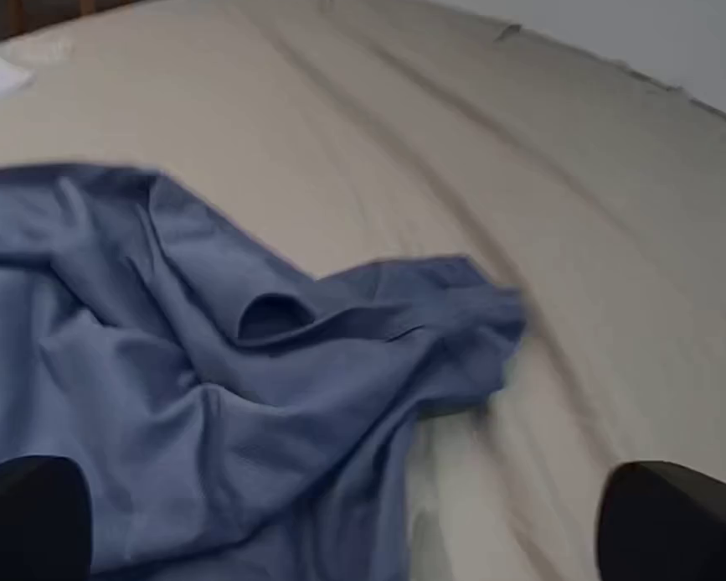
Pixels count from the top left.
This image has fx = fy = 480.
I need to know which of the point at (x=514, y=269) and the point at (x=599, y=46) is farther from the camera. The point at (x=599, y=46) is the farther one.
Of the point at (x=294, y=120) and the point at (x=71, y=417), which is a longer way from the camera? It would be the point at (x=294, y=120).
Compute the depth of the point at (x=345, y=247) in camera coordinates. Its depth is about 302 millimeters.
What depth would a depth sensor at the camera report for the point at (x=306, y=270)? Looks like 280 millimeters.
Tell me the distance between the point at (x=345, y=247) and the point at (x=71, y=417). Around 191 millimeters.
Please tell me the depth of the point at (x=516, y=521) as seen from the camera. It's about 190 millimeters away.
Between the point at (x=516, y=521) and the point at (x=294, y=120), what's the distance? It's about 374 millimeters.
